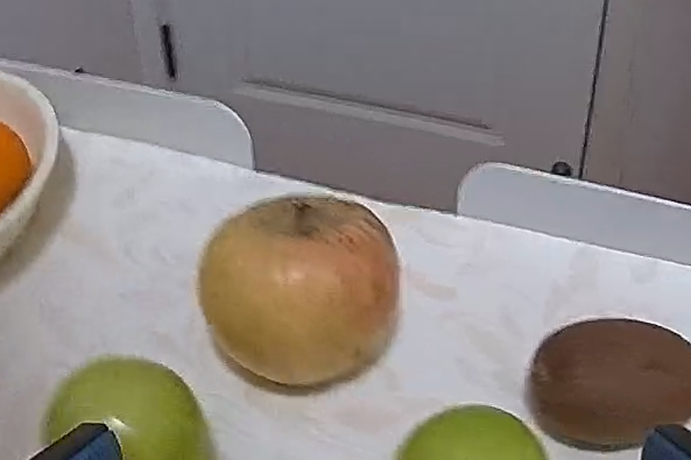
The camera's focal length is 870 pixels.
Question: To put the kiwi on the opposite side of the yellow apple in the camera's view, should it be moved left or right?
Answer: left

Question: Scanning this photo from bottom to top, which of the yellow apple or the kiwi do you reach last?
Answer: the yellow apple

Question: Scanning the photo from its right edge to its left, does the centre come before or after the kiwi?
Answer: after

